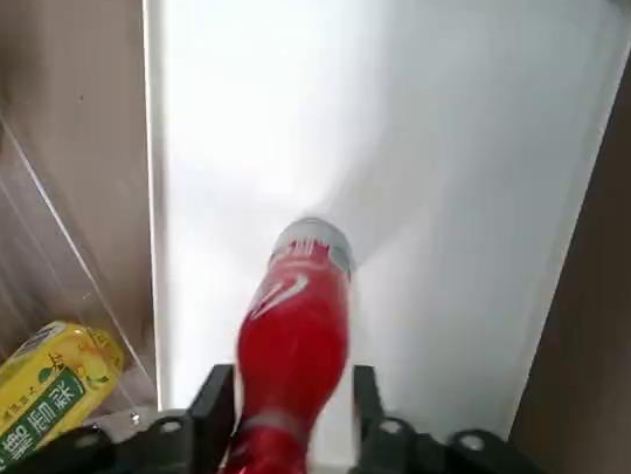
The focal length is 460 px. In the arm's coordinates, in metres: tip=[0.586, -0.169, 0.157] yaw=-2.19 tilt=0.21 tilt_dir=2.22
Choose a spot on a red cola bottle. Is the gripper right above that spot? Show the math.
Red cola bottle: at (295, 329)
Where the gripper would land: (294, 388)
Gap right in the image ≈ -0.002 m
Gap up in the image ≈ 0.012 m
Image right, in the arm's axes = (cos(yaw), sin(yaw)) = (cos(-2.19), sin(-2.19)) = (-0.580, -0.814)
Image up, in the arm's axes = (-sin(yaw), cos(yaw)) = (0.814, -0.580)
Move = gap right · image right + gap up · image up = -0.002 · (-0.580, -0.814) + 0.012 · (0.814, -0.580) = (0.011, -0.005) m
New position = tip + move = (0.586, -0.169) + (0.011, -0.005) = (0.597, -0.174) m
Length of the move = √(0.011² + (-0.005)²) = 0.012 m
Lined up (within 0.02 m)? 0.012 < 0.02, so yes
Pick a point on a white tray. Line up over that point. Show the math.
White tray: at (469, 130)
Where the gripper would land: (294, 388)
Gap right in the image ≈ 0.087 m
Gap up in the image ≈ 0.073 m
Image right, in the arm's axes = (cos(yaw), sin(yaw)) = (cos(-2.19), sin(-2.19)) = (-0.580, -0.814)
Image up, in the arm's axes = (-sin(yaw), cos(yaw)) = (0.814, -0.580)
Move = gap right · image right + gap up · image up = 0.087 · (-0.580, -0.814) + 0.073 · (0.814, -0.580) = (0.009, -0.113) m
New position = tip + move = (0.586, -0.169) + (0.009, -0.113) = (0.595, -0.282) m
Length of the move = √(0.009² + (-0.113)²) = 0.113 m
Lined up to begin with (within 0.02 m)? 0.113 ≥ 0.02, so no
